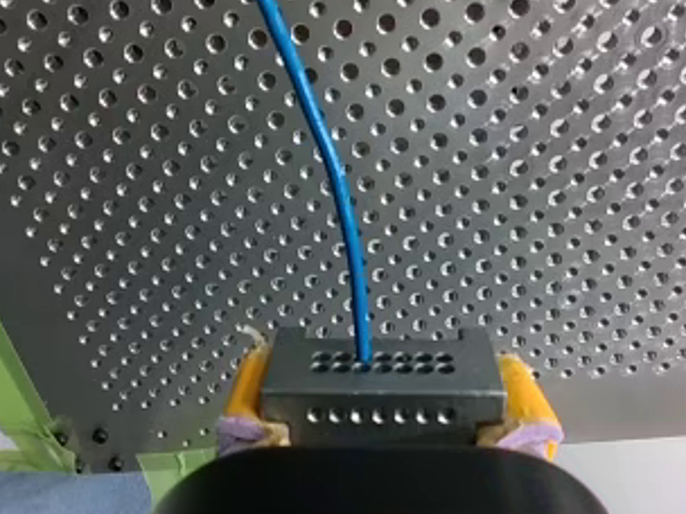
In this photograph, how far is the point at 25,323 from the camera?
1.416ft

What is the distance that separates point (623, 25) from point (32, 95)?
0.934ft

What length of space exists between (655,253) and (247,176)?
9.09 inches

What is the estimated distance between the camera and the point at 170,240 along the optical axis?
1.280ft

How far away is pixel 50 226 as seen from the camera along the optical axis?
38.9cm

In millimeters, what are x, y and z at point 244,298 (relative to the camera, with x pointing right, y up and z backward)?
(-59, -25, -411)

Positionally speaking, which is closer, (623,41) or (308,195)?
(623,41)

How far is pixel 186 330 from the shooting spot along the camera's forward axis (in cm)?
42.8

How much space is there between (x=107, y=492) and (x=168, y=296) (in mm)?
267

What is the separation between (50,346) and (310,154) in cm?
22.0

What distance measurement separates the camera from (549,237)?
1.229ft

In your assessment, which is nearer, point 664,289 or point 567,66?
point 567,66

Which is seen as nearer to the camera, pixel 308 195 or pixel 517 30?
pixel 517 30

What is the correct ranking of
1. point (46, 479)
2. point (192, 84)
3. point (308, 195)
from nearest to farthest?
point (192, 84) < point (308, 195) < point (46, 479)

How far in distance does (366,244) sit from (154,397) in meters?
0.191

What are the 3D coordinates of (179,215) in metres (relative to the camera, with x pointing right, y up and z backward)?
(-0.090, 0.023, -0.380)

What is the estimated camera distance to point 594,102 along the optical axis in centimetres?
33.0

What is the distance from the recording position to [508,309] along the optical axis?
40.5 cm

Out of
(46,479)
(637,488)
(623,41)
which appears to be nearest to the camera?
(623,41)

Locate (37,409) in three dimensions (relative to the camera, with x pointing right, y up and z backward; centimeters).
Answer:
(-20.9, -10.5, -47.6)

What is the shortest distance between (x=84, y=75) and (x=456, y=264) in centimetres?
21.7

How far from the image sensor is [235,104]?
342 millimetres

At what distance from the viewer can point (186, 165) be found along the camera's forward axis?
1.189 ft
